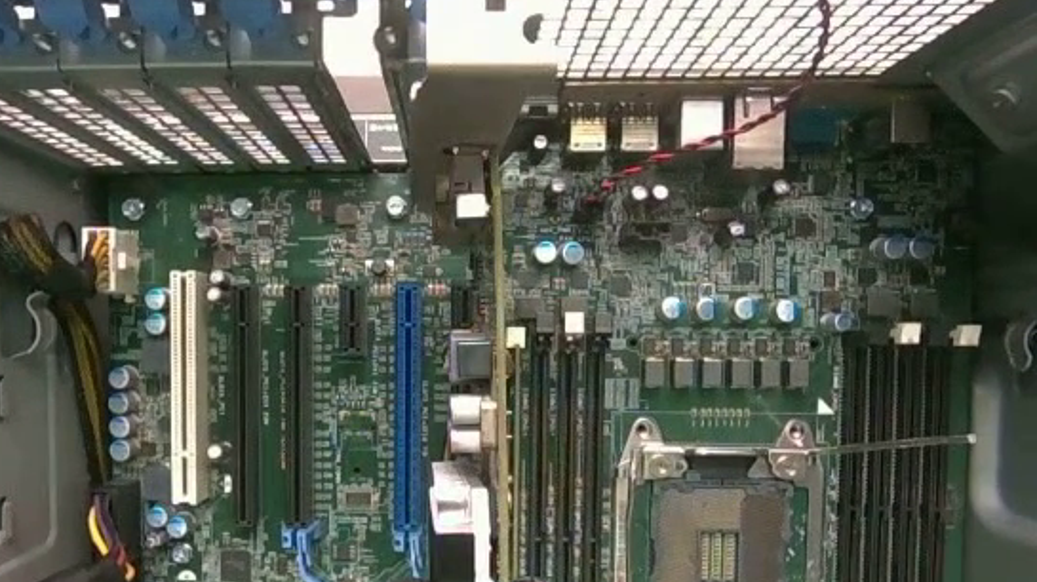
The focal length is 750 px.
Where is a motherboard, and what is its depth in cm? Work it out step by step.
Location: (735, 343)
Opposite edges: (113, 417), (965, 417)
Apparent size = 965 − 113 = 852 px
Actual size ≈ 31.7 cm
Distance = focal length × actual size ÷ apparent size = 750 × 31.7 ÷ 852 = 27.9 cm
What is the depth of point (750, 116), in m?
0.244
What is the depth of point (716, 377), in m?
0.270
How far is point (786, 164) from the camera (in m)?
0.273
